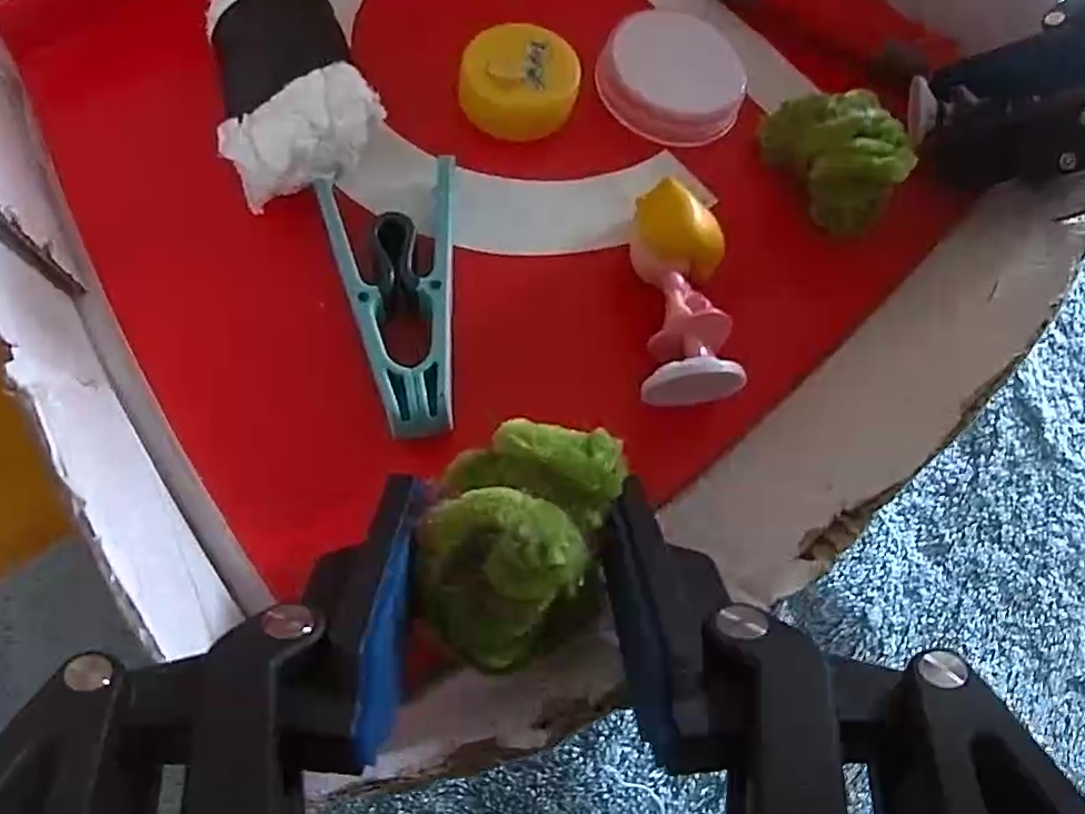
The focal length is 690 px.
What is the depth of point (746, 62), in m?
0.185
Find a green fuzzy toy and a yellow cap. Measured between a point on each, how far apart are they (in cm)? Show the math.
Green fuzzy toy: pixel (848, 150), depth ~ 14.5 cm
Yellow cap: pixel (515, 75), depth ~ 15.7 cm
Offset across the image ~ 8.1 cm
Depth offset = 15.7 - 14.5 = 1.2 cm
Straight-line distance = sqrt(offset across the image**2 + depth offset**2) = sqrt(8.1**2 + 1.2**2) = 8.2 cm
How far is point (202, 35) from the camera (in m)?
0.168
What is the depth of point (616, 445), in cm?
11.2
